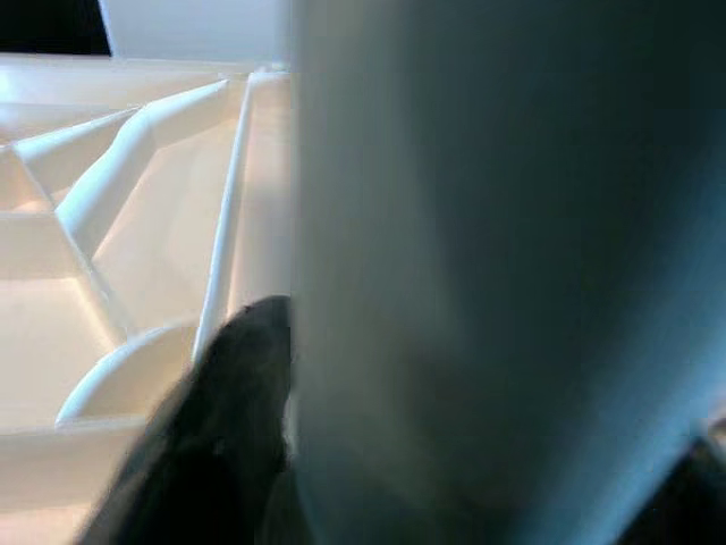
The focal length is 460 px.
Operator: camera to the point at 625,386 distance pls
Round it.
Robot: approx. 6 cm
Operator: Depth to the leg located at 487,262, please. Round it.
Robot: approx. 6 cm
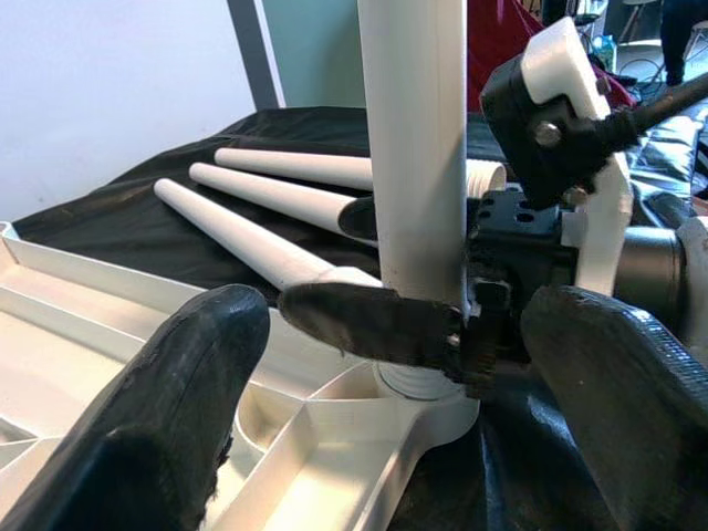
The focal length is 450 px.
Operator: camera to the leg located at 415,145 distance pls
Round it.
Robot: approx. 16 cm
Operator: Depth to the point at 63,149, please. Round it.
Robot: approx. 62 cm
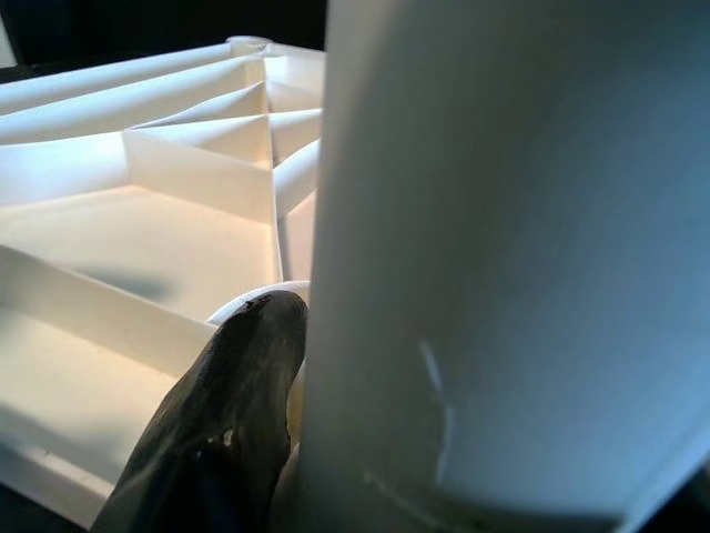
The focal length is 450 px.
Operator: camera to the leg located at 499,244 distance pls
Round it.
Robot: approx. 5 cm
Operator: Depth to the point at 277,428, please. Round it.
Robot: approx. 7 cm
